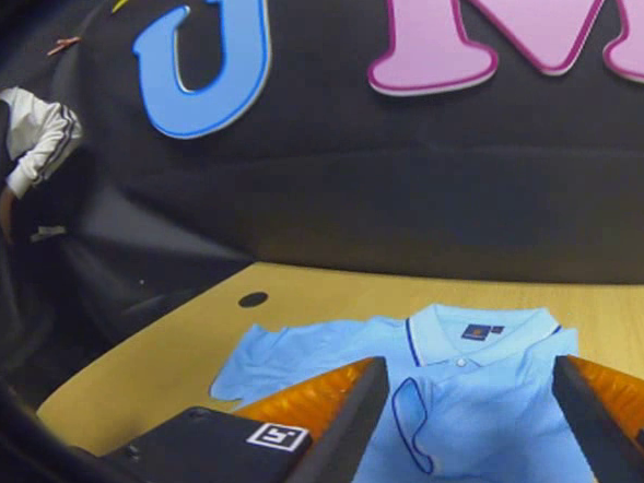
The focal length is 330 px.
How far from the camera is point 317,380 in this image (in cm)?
12.9

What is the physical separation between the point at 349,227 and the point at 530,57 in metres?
0.341

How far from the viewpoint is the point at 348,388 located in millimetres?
120

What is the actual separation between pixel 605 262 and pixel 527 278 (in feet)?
0.360

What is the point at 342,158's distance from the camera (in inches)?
15.24

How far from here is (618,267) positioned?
281mm

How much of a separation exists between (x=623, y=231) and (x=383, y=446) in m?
0.361

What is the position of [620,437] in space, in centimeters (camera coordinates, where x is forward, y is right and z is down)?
(4.5, 7.1, 6.5)

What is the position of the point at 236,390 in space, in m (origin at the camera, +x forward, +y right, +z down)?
(0.340, -0.123, 0.189)

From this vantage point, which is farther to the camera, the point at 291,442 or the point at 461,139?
the point at 461,139

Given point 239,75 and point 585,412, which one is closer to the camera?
point 585,412

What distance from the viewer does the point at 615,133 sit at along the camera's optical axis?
0.640ft

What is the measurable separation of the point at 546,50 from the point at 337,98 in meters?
0.217

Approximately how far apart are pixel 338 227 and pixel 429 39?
1.034 feet

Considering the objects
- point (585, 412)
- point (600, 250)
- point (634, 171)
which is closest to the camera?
point (585, 412)

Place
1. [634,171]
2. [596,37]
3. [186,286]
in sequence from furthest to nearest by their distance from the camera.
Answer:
[186,286] > [634,171] > [596,37]

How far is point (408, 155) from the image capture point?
338mm

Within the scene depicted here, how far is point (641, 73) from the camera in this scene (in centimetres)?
14.0

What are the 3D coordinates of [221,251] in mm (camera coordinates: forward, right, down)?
(725, -240, 25)

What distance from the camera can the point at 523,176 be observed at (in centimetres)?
28.3

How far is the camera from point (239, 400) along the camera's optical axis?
324mm

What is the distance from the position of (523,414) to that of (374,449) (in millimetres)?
133

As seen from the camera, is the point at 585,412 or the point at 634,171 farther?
the point at 634,171
